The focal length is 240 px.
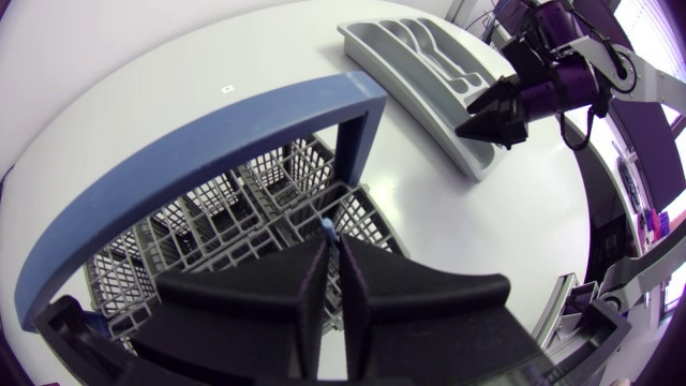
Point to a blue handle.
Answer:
(214, 145)

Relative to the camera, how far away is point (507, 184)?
344 millimetres

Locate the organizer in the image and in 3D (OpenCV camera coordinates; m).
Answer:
[430,54], at (0.219, -0.272, 0.468)

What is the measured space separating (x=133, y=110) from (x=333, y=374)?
1.600ft

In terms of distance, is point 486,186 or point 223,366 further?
point 486,186

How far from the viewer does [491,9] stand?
91.2 cm

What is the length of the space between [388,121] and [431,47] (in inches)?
10.41

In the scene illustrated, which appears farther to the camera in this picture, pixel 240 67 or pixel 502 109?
pixel 240 67

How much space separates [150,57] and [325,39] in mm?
390

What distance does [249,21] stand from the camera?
0.456m

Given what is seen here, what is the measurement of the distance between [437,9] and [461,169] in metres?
1.003

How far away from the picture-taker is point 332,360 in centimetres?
20.1

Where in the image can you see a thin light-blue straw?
[325,224]

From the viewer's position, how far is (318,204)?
0.156 metres

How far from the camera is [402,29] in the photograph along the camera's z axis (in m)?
0.430

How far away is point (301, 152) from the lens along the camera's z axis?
180 millimetres

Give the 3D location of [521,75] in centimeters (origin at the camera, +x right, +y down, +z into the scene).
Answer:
(20.8, -11.0, 19.1)

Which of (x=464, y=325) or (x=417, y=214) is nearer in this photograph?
(x=464, y=325)

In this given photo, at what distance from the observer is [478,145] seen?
35.2 centimetres

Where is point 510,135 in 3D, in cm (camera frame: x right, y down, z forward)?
(17.9, -4.0, 19.5)
